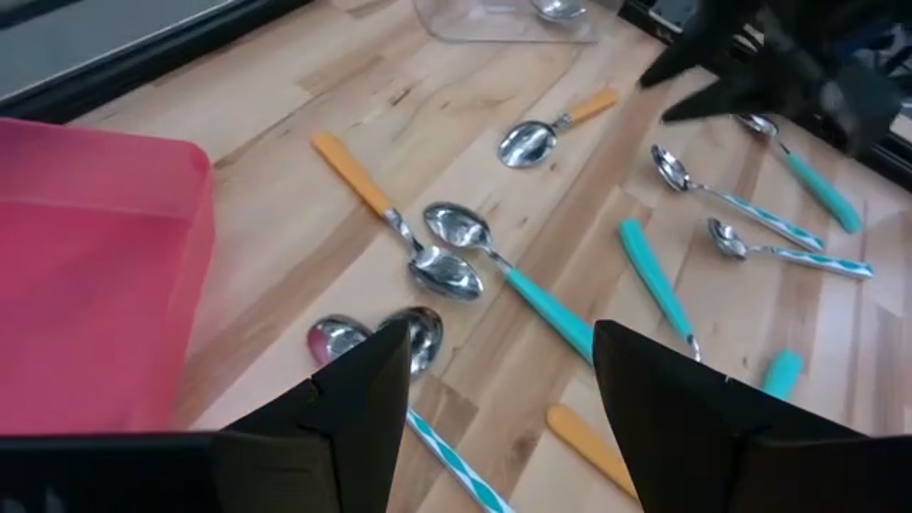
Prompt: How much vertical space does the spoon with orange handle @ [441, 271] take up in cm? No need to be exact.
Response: approx. 2 centimetres

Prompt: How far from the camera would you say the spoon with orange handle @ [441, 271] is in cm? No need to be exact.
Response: approx. 33 centimetres

